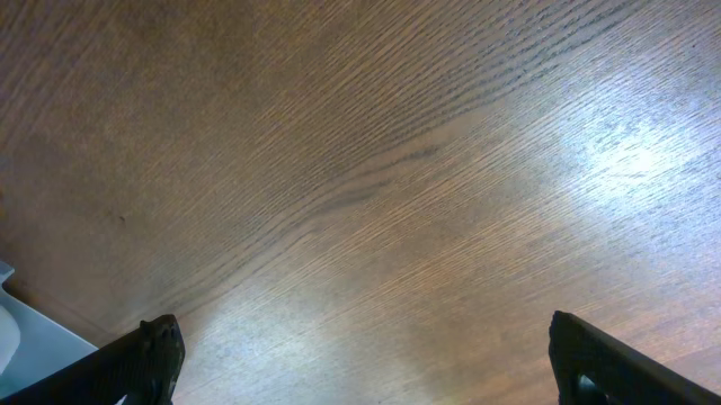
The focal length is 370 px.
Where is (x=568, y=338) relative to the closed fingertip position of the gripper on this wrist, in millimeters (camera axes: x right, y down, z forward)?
(49, -3, -12)

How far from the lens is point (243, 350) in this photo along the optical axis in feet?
1.088

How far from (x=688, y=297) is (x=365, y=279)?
9.51 inches

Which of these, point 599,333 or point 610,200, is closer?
point 599,333

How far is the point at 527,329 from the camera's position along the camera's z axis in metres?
0.297

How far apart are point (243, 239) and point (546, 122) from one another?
21.3 cm

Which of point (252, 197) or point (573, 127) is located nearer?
point (573, 127)

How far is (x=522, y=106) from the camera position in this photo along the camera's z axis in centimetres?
20.6

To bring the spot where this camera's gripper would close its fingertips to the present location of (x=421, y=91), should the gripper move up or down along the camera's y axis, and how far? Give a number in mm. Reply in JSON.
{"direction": "up", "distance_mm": 97}

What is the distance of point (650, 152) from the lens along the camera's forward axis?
21.5cm

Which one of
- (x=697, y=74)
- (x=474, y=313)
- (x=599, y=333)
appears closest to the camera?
(x=599, y=333)

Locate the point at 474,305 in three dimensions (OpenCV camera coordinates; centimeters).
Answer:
(9.2, 8.2, 28.7)

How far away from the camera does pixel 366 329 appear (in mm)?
308

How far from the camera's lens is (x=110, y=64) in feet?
0.683

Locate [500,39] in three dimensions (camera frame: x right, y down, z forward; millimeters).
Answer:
(75, -84, 190)

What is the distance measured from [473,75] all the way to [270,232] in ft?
0.548

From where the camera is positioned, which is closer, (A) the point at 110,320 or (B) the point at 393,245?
(B) the point at 393,245

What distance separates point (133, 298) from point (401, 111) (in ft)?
0.886

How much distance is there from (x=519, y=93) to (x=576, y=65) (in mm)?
31

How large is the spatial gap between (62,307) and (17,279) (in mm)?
41

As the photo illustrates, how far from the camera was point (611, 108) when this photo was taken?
0.204m

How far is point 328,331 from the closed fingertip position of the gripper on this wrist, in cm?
23.1

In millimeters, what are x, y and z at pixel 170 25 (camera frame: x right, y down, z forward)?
(-101, -95, 196)

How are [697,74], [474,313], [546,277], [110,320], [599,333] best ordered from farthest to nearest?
[110,320] → [474,313] → [546,277] → [697,74] → [599,333]

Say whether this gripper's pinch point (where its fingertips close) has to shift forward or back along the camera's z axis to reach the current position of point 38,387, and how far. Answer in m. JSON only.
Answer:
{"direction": "back", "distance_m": 0.031}

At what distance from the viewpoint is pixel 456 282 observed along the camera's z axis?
0.275m

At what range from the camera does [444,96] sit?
0.676ft
